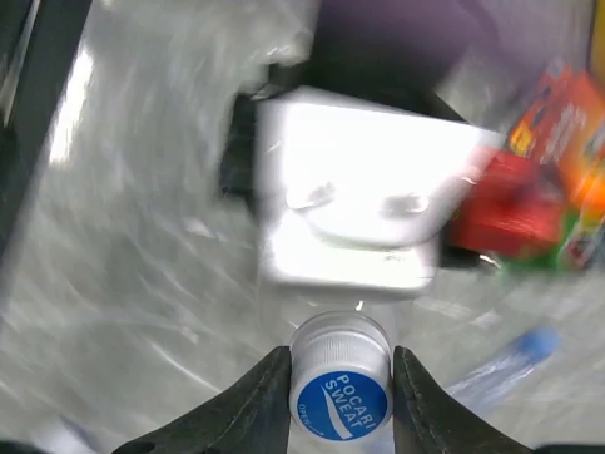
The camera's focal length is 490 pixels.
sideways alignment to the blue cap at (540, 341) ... Right: 19.6 cm.
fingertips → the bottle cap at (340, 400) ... 2.0 cm.
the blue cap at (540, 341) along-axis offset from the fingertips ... 21.9 cm.
